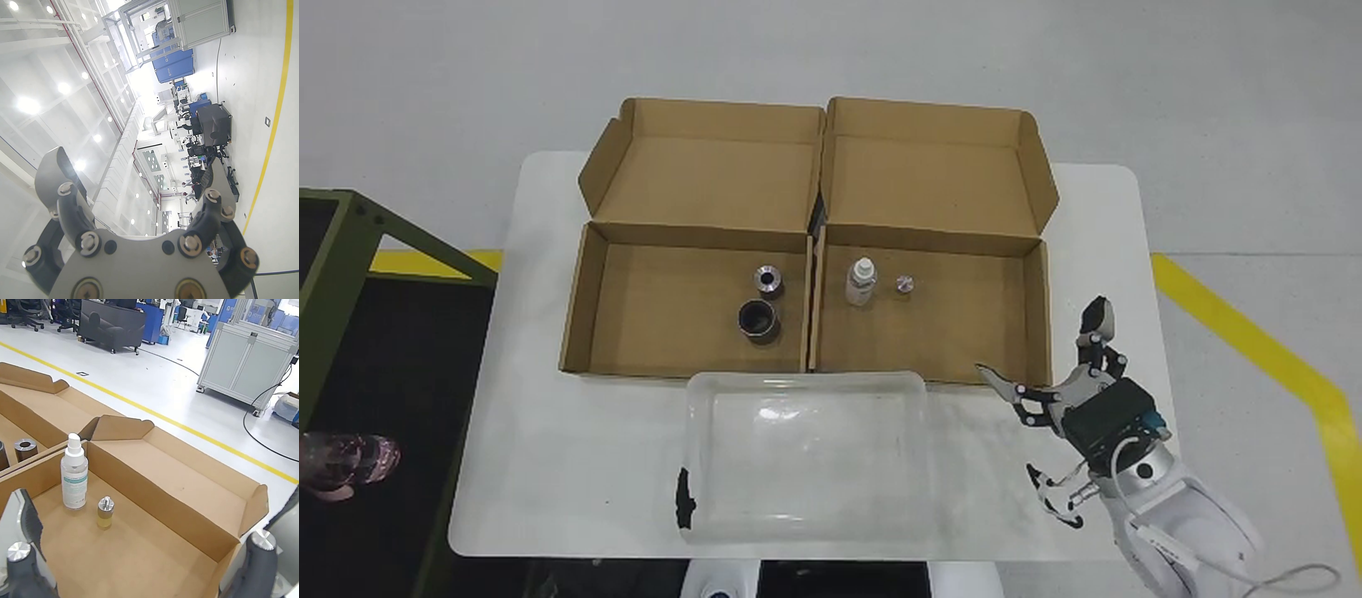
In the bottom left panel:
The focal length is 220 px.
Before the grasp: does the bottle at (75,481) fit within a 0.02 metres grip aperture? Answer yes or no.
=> no
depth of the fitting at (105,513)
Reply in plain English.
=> The scene depth at the fitting at (105,513) is 0.351 metres.
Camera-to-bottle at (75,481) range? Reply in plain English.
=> The bottle at (75,481) sits 0.346 metres from the camera.
